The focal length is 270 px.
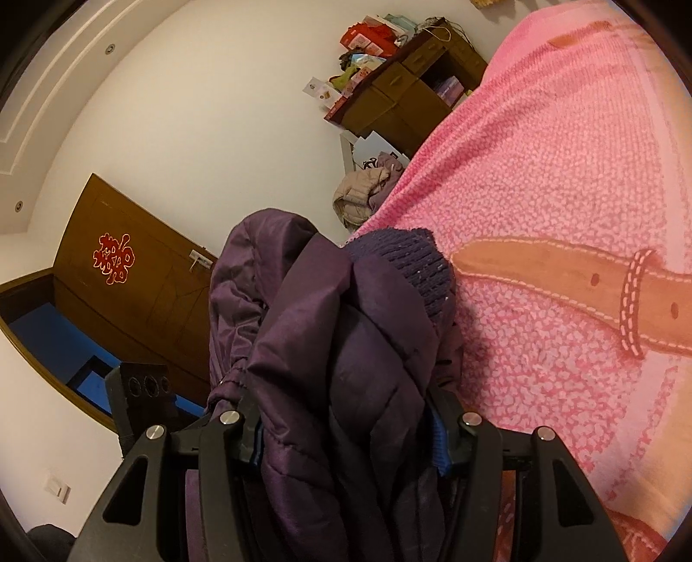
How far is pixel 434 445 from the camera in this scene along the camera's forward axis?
76 mm

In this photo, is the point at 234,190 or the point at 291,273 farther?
the point at 234,190

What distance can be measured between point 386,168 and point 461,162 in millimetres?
1290

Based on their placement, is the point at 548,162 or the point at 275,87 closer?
the point at 548,162

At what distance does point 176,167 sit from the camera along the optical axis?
3.952 feet

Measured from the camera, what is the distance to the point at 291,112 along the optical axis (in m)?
1.34

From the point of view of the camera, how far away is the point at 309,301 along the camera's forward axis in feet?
0.27

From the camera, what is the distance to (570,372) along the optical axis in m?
0.09

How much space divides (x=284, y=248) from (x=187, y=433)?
7.9 cm

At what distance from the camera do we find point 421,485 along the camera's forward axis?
76 millimetres

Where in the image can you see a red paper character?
[114,258]

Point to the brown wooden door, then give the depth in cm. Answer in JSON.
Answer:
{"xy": [143, 297], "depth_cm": 128.9}

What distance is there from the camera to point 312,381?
0.08 metres

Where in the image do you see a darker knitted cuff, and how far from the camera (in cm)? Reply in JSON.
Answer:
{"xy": [415, 264], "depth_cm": 10.3}

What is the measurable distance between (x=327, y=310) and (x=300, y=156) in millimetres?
1631

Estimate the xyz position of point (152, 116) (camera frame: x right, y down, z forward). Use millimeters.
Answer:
(-1219, -1126, 1032)

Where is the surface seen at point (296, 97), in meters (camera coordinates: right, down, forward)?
(-0.330, -1.245, 1.311)

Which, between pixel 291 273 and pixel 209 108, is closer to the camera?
pixel 291 273

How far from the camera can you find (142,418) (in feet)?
0.32

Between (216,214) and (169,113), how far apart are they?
2.570ft
